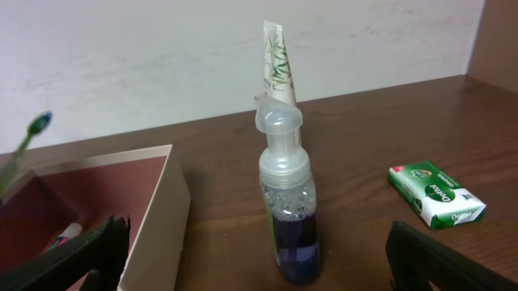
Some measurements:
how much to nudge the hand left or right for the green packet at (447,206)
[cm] 19.8 centimetres to the right.
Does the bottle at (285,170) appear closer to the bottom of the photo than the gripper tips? No.
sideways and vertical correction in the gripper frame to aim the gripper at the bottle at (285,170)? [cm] 2.0 centimetres to the right; 2.7 centimetres down.
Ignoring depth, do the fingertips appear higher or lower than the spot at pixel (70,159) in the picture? Lower.
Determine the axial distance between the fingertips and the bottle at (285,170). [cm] ~9.5 centimetres.
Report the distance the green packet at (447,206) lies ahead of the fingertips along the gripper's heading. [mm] ~150 millimetres.
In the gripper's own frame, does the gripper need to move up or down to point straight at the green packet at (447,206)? Down.
